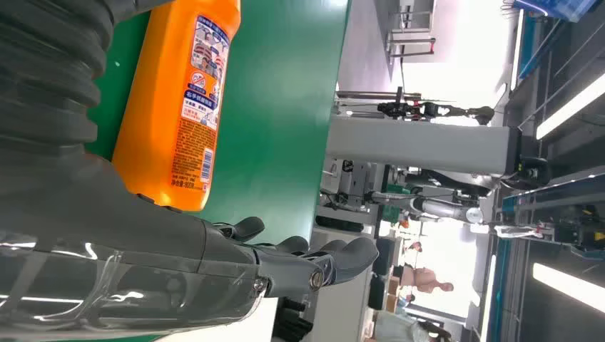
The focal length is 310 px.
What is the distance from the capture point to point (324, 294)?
204.9cm

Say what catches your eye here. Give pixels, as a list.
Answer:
- labelled bottle (182,100)
